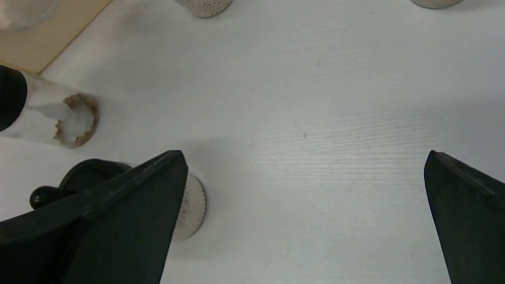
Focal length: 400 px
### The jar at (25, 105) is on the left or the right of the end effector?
left

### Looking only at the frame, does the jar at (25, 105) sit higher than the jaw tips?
yes

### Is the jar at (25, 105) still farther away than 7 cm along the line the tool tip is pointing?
yes

